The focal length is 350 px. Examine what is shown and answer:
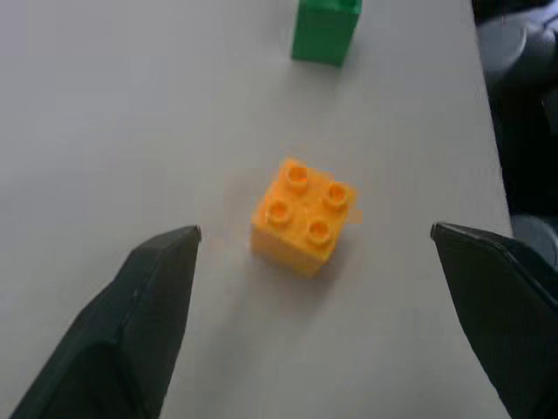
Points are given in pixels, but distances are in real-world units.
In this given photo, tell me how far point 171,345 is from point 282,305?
71 mm

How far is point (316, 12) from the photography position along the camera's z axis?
0.165m

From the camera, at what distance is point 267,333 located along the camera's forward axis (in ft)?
0.444

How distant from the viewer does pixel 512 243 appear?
0.241 ft

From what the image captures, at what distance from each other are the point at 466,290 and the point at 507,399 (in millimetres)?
24

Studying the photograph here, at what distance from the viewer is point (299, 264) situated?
0.137 m

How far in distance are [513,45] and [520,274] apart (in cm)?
42.8

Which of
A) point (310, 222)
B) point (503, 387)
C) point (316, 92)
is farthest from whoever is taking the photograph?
point (316, 92)

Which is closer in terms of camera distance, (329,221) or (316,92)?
(329,221)

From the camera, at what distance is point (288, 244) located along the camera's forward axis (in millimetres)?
126

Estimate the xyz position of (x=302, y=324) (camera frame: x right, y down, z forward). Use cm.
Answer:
(1.0, 4.6, 13.8)

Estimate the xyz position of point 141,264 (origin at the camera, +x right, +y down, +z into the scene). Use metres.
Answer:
(-0.028, 0.011, 0.070)

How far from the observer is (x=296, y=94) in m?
0.180

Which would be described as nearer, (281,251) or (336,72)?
(281,251)

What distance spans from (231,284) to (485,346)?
92 millimetres

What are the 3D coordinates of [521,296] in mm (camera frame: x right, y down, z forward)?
(47, 16, 65)

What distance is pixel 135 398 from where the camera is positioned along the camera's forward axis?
0.061m

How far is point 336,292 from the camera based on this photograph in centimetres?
14.3

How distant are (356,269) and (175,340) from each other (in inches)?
3.49

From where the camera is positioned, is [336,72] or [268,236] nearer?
[268,236]

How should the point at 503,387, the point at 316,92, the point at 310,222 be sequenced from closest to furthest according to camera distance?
the point at 503,387
the point at 310,222
the point at 316,92

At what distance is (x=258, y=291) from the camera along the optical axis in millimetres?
141

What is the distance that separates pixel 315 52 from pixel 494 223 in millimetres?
125
